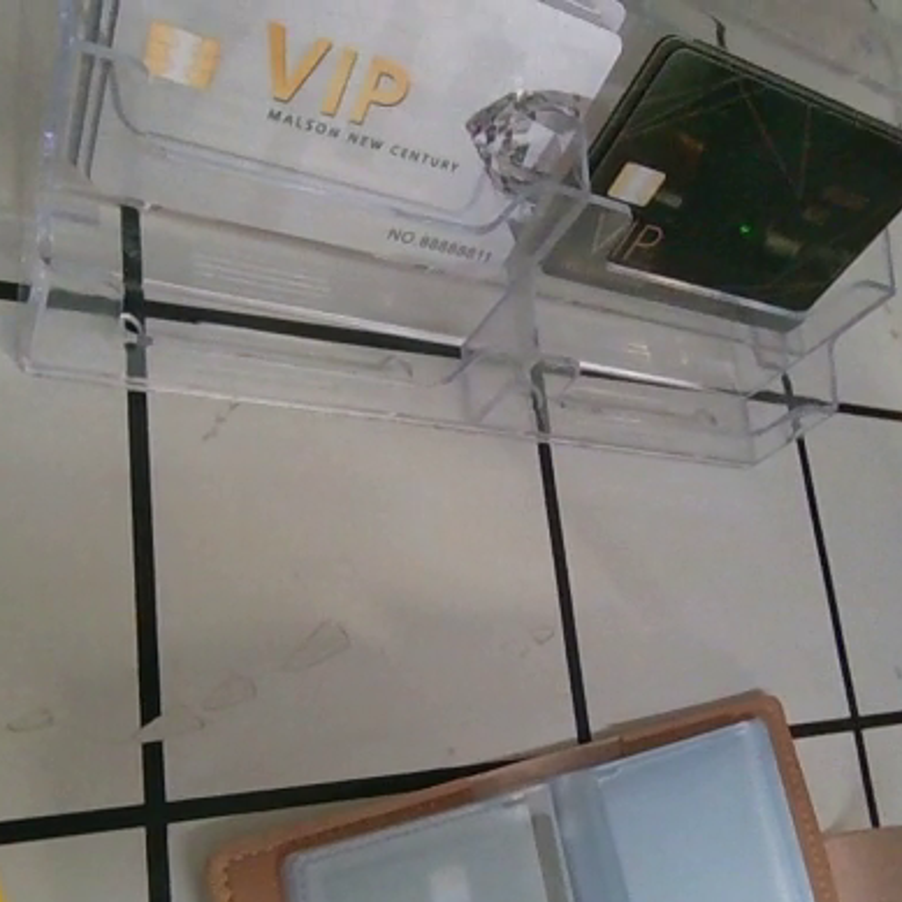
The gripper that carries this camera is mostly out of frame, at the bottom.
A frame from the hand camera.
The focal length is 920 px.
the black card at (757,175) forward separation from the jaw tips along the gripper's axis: 14.7 cm
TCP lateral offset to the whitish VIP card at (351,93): Left: 1.7 cm
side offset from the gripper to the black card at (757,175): Right: 6.7 cm
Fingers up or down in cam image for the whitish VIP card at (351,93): Up
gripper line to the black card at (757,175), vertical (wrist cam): Up: 6.0 cm
